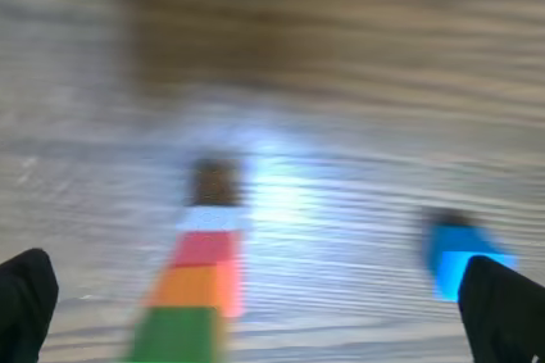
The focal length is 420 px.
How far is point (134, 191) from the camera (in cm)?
21.4
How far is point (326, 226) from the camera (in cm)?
21.4
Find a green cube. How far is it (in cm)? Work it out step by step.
Location: (176, 341)
Edges: (134, 340), (219, 340)
Apparent span = 219 − 134 = 85 px
Actual span ≈ 2.6 cm
Depth = focal length × actual span / apparent span = 420 × 2.6 / 85 = 12.8 cm
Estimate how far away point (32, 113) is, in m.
0.205
